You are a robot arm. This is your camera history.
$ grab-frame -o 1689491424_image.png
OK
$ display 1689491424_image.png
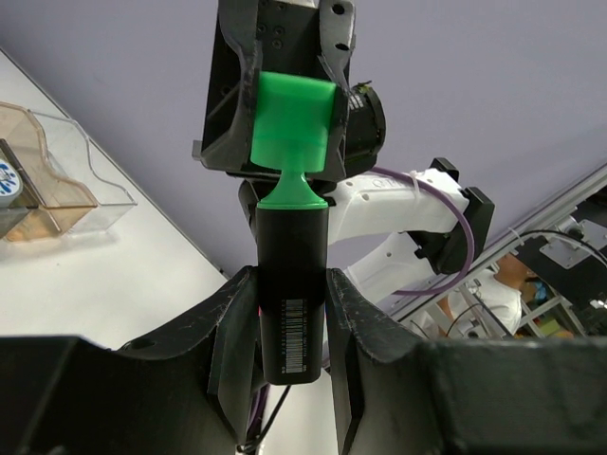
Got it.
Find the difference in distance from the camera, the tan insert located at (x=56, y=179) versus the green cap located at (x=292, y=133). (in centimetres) 33.8 centimeters
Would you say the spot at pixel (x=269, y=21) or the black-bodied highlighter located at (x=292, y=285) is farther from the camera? the spot at pixel (x=269, y=21)
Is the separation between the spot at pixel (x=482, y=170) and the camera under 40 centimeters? no
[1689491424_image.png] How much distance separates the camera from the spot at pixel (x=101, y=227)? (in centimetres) 52.9 centimeters
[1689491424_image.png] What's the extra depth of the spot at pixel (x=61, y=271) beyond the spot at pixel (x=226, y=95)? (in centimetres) 25.0 centimeters
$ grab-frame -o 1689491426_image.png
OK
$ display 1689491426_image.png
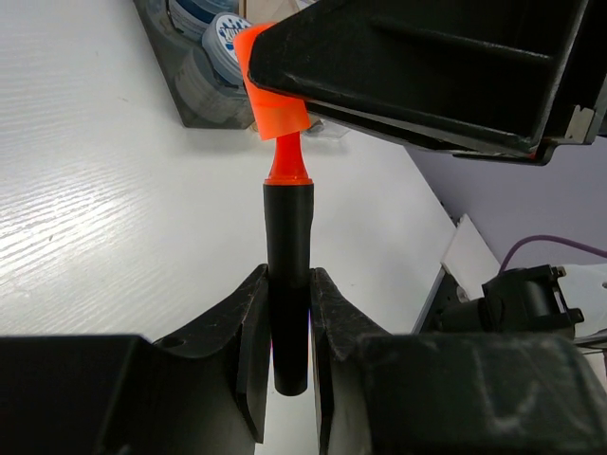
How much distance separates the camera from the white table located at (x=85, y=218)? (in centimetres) 23.9 centimeters
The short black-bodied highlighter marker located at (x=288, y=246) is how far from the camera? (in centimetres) 11.9 centimeters
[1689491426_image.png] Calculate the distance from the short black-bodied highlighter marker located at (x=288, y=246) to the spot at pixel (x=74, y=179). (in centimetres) 19.8 centimeters
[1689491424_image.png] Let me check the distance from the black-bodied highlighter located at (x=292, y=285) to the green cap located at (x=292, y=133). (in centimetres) 5.5 centimeters
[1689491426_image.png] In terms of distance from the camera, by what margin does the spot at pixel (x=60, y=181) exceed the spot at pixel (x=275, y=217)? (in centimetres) 11.9 centimeters
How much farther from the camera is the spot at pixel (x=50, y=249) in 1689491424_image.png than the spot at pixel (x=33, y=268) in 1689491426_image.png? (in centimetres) 23.1 centimeters
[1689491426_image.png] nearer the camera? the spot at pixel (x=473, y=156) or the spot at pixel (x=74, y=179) the spot at pixel (x=473, y=156)
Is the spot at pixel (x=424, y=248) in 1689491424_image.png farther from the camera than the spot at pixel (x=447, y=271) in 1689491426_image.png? no
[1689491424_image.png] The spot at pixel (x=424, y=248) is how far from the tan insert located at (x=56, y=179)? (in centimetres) 46.6 centimeters
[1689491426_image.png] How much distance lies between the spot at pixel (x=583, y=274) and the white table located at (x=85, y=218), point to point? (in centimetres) 43.4 centimeters
